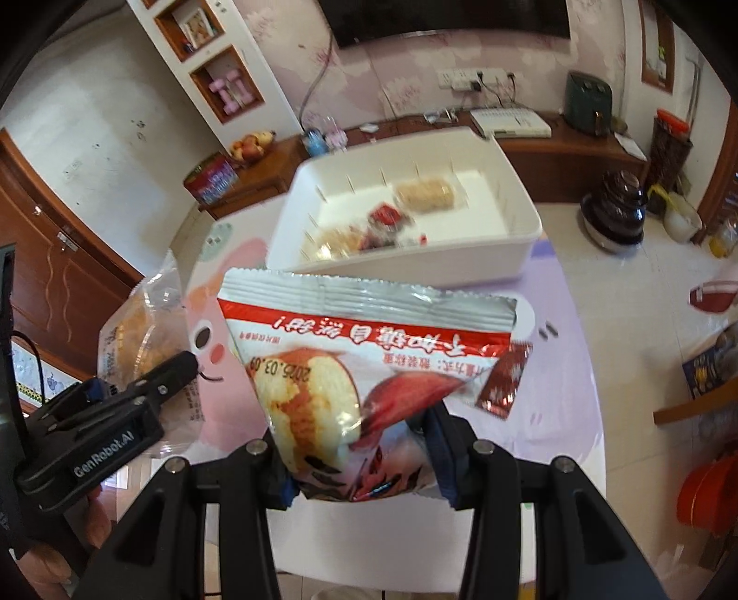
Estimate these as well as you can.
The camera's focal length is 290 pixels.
How far is it from the bench located at x=553, y=394 over to the red-and-white bread packet located at x=362, y=365? Use inches.
About 10.3 inches.
distance camera the point at x=192, y=122
Use inches.
About 78.8 inches.
Is the red-and-white bread packet located at x=362, y=365 nearer the camera than the bench located at x=553, y=394, or is it the reverse?
The red-and-white bread packet.
Compute the depth of the point at x=604, y=354 in camera coordinates. Use inches.
About 30.1 inches.
Say whether the point at x=220, y=214 is located less than 100 inches from the camera that shot this. Yes or no?
Yes.
Checking: how far is the point at x=399, y=253 from my camera right now? Use inches.
About 11.0 inches.
the depth at the point at x=299, y=406? Use inches.
About 2.9 inches.
Any idea how far the point at x=357, y=271 is from the point at x=192, y=122? Use inches.
About 117.7 inches.
